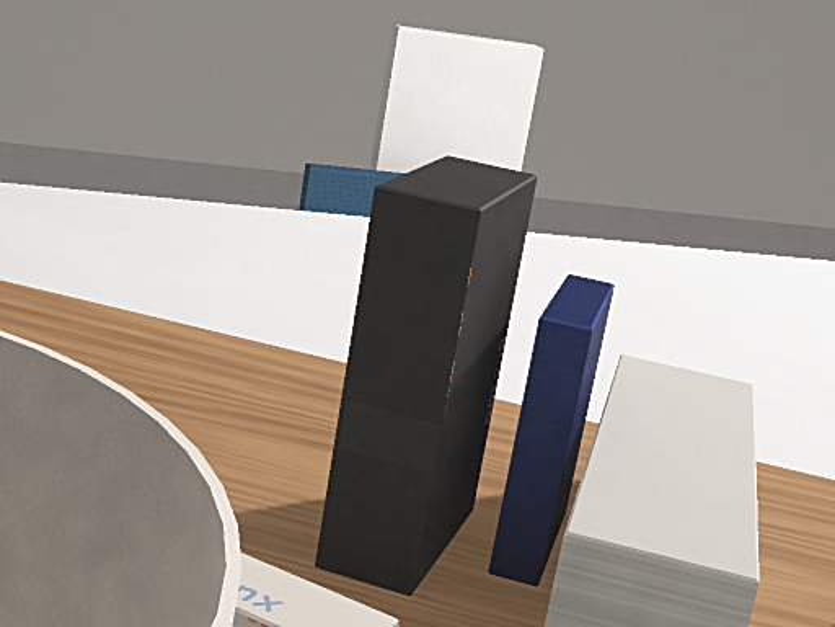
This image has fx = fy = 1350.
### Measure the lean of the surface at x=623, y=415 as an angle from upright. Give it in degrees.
90 deg.

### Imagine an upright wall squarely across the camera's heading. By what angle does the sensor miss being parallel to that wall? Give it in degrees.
17 deg.

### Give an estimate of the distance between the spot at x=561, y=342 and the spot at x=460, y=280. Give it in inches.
1.8 inches.

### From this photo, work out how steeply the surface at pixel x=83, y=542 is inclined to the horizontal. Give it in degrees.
88 deg.

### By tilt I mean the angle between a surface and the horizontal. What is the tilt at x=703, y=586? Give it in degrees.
90 deg.

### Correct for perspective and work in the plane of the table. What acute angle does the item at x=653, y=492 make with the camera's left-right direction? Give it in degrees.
77 deg.

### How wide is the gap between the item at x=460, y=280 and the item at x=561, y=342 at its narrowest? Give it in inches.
0.6 inches.

